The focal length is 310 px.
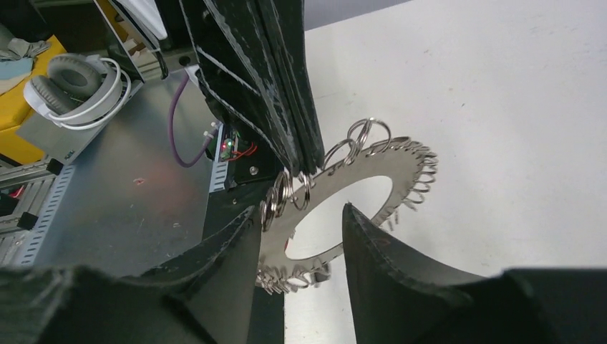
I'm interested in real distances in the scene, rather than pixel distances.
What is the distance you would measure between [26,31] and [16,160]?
89.3cm

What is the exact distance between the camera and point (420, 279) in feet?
0.21

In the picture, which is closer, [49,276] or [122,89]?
[49,276]

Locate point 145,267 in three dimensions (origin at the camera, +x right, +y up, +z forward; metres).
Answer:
(-0.232, -0.136, 0.449)

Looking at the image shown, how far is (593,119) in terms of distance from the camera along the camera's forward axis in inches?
14.66

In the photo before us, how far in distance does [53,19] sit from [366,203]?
0.89m

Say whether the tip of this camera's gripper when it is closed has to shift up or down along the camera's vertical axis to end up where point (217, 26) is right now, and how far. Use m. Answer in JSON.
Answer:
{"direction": "up", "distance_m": 0.089}

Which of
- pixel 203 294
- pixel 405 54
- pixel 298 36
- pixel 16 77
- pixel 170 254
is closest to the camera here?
pixel 203 294

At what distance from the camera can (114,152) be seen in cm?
61.9

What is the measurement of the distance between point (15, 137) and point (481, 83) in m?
2.32

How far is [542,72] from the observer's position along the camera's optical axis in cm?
42.7

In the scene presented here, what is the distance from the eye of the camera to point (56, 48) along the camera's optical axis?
2.00 metres

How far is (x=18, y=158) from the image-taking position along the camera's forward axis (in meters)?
1.90

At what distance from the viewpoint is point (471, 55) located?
47.9cm

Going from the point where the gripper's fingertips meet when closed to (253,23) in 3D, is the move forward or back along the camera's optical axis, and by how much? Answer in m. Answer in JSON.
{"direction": "back", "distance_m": 0.026}

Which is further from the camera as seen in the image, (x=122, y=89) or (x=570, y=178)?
(x=122, y=89)

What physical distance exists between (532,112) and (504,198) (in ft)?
0.44

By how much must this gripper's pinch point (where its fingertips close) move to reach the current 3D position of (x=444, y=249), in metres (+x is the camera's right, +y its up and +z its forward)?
(0.158, -0.066, 0.196)

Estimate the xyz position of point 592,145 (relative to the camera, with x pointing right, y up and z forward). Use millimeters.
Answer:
(335, 33, 356)

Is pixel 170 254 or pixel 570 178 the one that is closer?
pixel 570 178

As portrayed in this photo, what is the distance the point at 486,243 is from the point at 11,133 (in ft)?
7.69

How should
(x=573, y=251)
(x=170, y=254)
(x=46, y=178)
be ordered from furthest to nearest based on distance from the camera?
(x=46, y=178) → (x=170, y=254) → (x=573, y=251)

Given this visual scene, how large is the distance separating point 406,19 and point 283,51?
1.765 ft

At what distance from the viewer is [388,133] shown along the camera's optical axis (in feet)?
1.45

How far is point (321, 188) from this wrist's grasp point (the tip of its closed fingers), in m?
0.01

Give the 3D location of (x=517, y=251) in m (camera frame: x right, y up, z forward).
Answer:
(0.225, -0.081, 0.322)

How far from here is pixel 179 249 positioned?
1.470 feet
